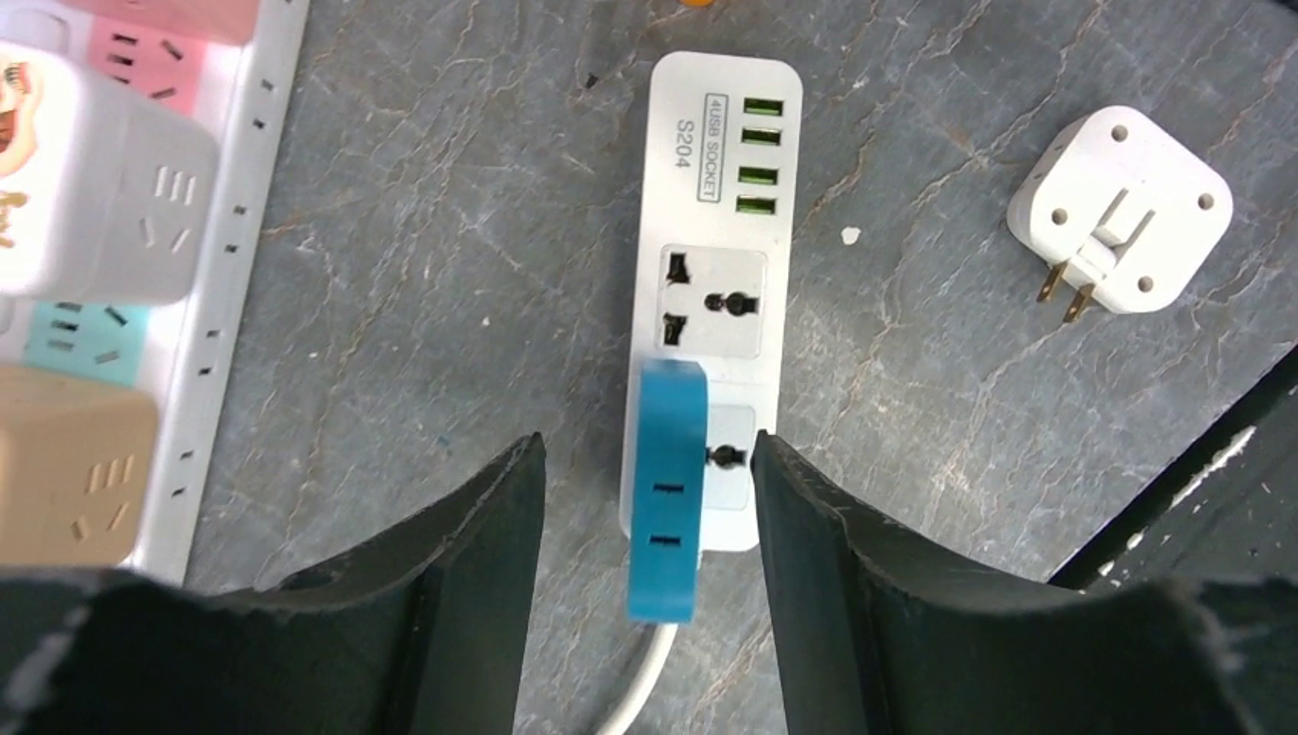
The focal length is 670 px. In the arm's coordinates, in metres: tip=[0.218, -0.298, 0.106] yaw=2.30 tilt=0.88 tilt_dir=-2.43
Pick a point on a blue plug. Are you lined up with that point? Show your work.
Blue plug: at (674, 382)
Spot straight below the gripper: (650, 449)
Offset right in the image ~ 0.006 m
Offset up in the image ~ 0.015 m
Image right, in the arm's axes = (cos(yaw), sin(yaw)) = (cos(2.30), sin(2.30)) = (-0.666, 0.746)
Image up, in the arm's axes = (-sin(yaw), cos(yaw)) = (-0.746, -0.666)
Move = offset right * image right + offset up * image up = 0.006 * (-0.666, 0.746) + 0.015 * (-0.746, -0.666) = (-0.015, -0.006) m
Goal = tip + move = (0.218, -0.298) + (-0.015, -0.006) = (0.203, -0.304) m
Length of the move = sqrt((-0.015)**2 + (-0.006)**2) = 0.016 m
Lined up (within 0.02 m)? 0.016 < 0.02, so yes
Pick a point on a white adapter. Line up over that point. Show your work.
White adapter: at (1119, 205)
Spot straight below the gripper: (650, 449)
Offset right in the image ~ 0.166 m
Offset up in the image ~ 0.075 m
Image right, in the arm's axes = (cos(yaw), sin(yaw)) = (cos(2.30), sin(2.30)) = (-0.666, 0.746)
Image up, in the arm's axes = (-sin(yaw), cos(yaw)) = (-0.746, -0.666)
Move = offset right * image right + offset up * image up = 0.166 * (-0.666, 0.746) + 0.075 * (-0.746, -0.666) = (-0.167, 0.074) m
Goal = tip + move = (0.218, -0.298) + (-0.167, 0.074) = (0.051, -0.224) m
Length of the move = sqrt((-0.167)**2 + 0.074**2) = 0.183 m
Lined up before the move (within 0.02 m)? 0.183 >= 0.02, so no
